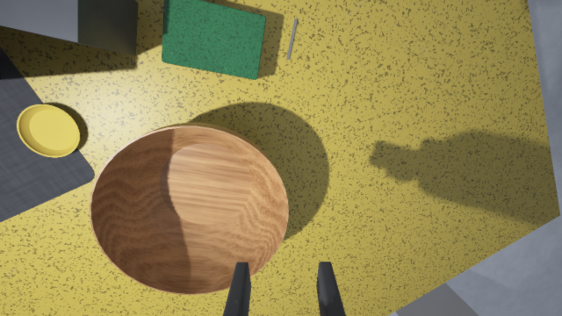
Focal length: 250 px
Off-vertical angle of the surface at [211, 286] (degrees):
1
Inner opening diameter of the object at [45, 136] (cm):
5.2
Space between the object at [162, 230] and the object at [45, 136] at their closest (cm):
6.4
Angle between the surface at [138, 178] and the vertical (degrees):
38
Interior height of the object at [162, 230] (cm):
7.7
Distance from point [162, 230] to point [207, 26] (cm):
22.6
